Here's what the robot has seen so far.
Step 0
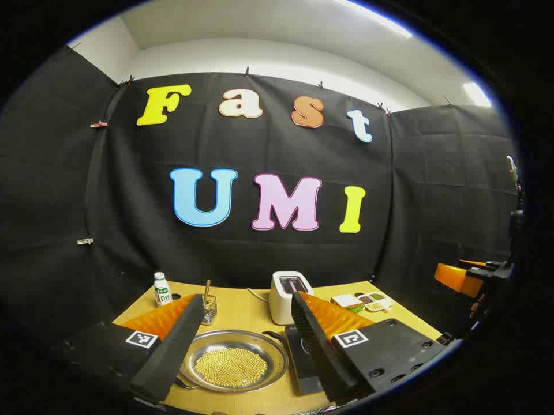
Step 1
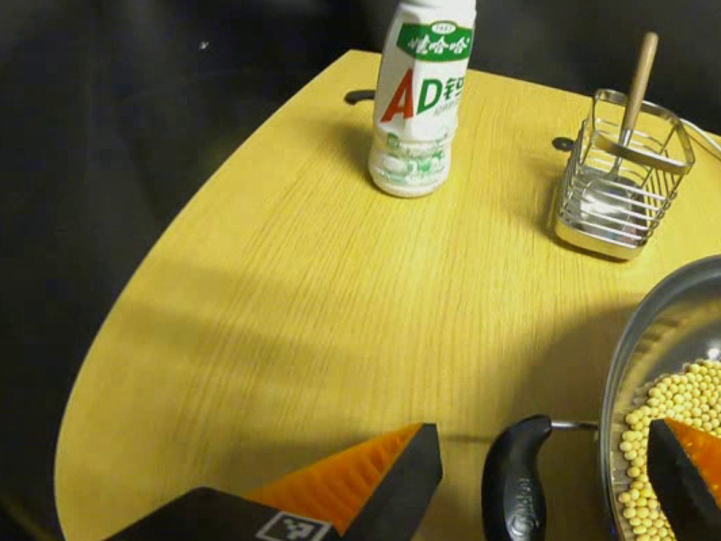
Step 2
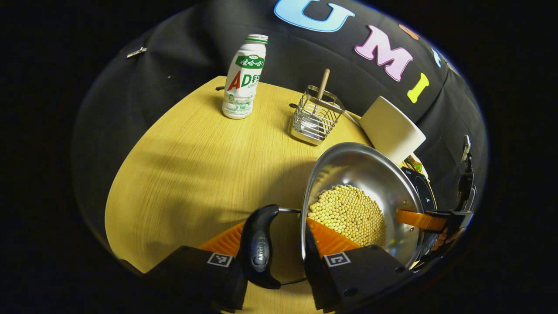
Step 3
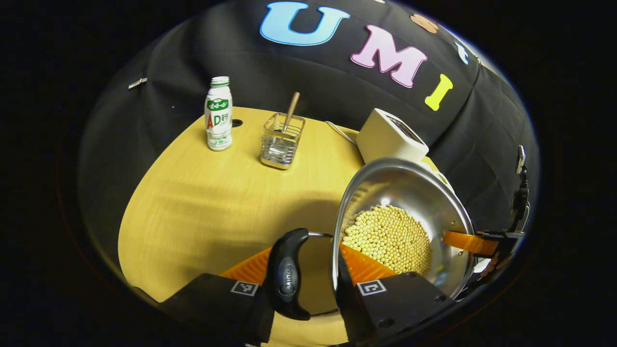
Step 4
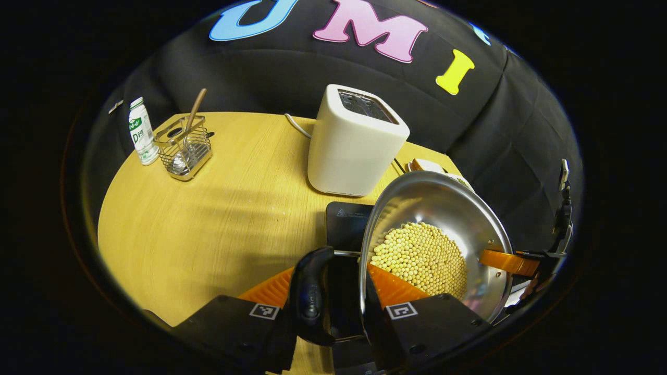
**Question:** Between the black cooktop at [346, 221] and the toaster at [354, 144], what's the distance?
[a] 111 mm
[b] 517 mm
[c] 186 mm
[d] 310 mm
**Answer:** a

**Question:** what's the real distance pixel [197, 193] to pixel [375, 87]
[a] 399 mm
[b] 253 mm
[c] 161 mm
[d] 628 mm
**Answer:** d

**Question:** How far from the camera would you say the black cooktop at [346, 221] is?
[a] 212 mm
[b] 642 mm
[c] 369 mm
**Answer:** a

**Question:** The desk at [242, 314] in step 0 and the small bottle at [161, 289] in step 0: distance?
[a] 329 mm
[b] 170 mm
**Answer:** a

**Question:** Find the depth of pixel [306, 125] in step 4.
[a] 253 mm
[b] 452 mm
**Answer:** b

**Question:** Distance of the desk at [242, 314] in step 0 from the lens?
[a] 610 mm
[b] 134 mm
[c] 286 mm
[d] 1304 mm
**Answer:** a

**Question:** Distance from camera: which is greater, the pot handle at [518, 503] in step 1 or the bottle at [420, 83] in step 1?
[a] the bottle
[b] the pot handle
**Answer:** a

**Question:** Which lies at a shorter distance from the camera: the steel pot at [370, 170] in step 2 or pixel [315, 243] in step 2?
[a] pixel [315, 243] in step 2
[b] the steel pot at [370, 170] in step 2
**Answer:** a

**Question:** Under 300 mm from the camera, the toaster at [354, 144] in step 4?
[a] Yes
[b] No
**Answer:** a

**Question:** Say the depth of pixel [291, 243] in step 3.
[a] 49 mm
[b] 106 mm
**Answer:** b

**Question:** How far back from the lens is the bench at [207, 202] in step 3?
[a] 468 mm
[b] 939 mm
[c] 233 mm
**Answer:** c

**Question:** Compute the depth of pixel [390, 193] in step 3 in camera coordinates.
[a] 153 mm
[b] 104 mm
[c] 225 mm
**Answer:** c

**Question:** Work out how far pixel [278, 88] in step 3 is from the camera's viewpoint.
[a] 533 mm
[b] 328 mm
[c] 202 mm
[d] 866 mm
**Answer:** a

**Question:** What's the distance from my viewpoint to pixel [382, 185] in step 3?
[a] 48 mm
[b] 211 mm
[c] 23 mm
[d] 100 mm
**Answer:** b

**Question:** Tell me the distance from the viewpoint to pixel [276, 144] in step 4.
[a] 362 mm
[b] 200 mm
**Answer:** a

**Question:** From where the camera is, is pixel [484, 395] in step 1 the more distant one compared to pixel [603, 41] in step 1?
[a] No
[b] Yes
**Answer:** a

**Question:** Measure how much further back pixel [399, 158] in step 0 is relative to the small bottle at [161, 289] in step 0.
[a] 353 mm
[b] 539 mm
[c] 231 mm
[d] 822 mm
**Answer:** b

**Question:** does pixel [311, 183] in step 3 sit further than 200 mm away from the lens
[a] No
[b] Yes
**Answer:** b

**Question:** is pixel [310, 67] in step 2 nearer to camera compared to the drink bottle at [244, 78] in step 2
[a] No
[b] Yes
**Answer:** a

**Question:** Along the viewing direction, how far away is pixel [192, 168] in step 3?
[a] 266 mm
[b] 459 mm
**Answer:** a

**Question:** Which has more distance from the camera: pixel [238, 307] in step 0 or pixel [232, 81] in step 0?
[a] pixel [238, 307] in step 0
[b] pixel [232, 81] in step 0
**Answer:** b

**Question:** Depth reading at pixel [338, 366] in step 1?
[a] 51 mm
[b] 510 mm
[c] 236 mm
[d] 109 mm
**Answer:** c

